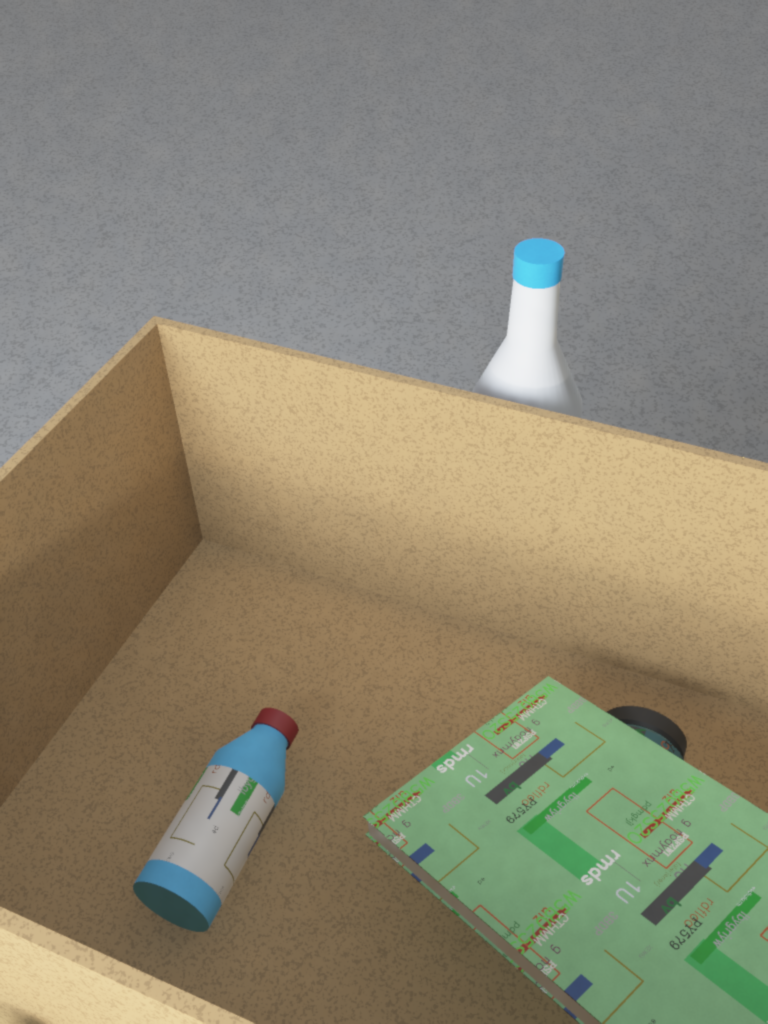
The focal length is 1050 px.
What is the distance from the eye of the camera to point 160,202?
2778 mm

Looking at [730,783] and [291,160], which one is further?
[291,160]

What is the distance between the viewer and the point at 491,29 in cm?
357.6

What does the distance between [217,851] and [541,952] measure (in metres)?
0.20

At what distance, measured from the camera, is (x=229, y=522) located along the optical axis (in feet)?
2.80

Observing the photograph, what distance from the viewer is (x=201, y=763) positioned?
2.397ft

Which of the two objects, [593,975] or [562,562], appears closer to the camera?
[593,975]

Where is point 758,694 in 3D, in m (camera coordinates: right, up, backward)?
(0.263, -0.128, -0.738)

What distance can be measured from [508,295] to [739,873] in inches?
78.03

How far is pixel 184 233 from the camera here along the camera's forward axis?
266.0cm

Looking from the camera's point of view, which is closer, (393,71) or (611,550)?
(611,550)

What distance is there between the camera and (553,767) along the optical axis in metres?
0.64

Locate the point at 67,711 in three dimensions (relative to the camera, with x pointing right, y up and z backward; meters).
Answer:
(-0.228, -0.144, -0.758)

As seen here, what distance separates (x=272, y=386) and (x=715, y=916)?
1.407 ft

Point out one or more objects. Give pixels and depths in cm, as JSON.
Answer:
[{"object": "bottle", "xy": [218, 825], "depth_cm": 64.1}]

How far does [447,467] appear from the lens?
28.06 inches

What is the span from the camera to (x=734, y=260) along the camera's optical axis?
2.50 metres

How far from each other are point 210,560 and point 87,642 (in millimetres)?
141
